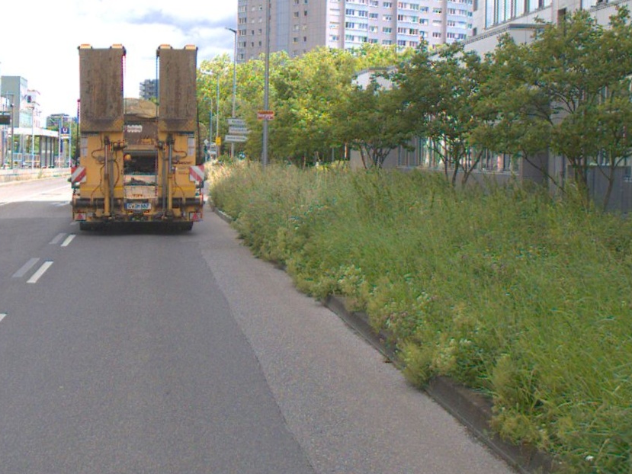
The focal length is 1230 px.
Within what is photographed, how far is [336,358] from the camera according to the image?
955 cm

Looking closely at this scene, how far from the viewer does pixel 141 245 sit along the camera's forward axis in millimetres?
21092

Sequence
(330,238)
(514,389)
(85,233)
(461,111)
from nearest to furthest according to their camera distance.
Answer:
(514,389)
(330,238)
(85,233)
(461,111)

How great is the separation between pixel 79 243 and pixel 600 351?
16.6m

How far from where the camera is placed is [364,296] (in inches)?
448

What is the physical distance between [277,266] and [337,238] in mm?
3572

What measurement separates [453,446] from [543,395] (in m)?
0.58

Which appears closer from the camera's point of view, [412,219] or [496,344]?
[496,344]

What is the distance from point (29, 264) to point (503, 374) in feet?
38.5

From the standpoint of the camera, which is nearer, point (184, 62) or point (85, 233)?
point (184, 62)

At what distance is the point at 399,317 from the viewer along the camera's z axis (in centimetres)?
918

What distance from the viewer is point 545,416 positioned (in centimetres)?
624

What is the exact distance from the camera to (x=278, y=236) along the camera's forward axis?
58.1 feet

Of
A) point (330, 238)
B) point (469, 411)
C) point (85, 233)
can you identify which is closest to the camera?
point (469, 411)

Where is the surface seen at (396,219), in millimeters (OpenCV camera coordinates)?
(1016, -217, 15974)

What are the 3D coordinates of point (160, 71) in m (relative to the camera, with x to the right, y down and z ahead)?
(-2.95, -2.99, 23.12)

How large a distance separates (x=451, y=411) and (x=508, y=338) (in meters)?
0.70

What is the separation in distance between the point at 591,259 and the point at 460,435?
11.5ft

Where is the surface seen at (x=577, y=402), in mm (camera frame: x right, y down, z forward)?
(1185, 715, 5819)

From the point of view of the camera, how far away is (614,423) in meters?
5.03

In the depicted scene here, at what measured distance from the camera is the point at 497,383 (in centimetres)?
745

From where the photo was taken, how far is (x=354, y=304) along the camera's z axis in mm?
11364
